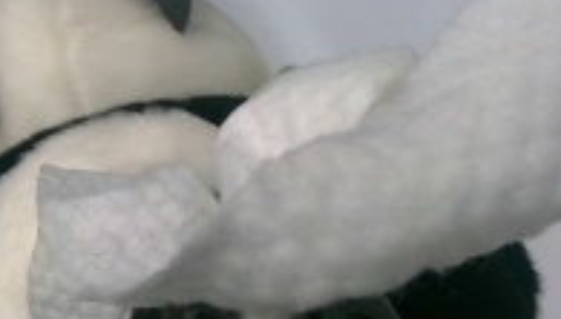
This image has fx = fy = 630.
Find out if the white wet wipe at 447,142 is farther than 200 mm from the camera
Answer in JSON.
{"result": false}
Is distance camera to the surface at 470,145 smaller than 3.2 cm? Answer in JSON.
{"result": false}
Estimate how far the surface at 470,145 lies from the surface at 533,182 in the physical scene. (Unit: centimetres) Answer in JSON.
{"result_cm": 0.8}
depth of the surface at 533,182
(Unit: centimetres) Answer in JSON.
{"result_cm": 7.4}
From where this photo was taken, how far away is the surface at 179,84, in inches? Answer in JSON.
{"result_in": 7.0}
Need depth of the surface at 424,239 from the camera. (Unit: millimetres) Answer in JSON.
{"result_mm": 75}
